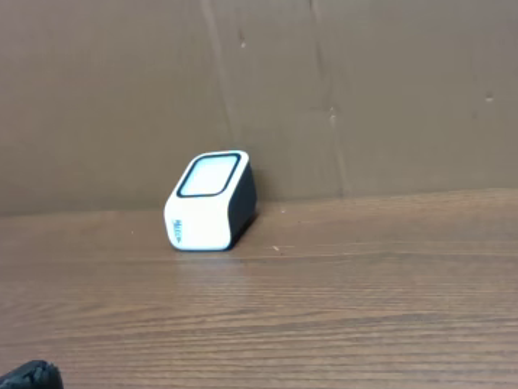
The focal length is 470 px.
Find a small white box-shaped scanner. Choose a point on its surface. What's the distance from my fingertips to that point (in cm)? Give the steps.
Where the fingertips would meet: pixel (304, 386), depth ≈ 9.5 cm
Small white box-shaped scanner: pixel (211, 201), depth ≈ 56.5 cm
Forward = object depth - fingertip depth = 56.5 - 9.5 = 47.0 cm
Right of the fingertips ≈ -11.2 cm
Down from the fingertips ≈ -5.0 cm
Straight-line distance = √(forward² + right² + down²) = √(47.0² + (-11.2)² + (-5.0)²) = 48.6 cm
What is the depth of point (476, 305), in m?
0.397
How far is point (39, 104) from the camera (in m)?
0.768
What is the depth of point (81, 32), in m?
0.679
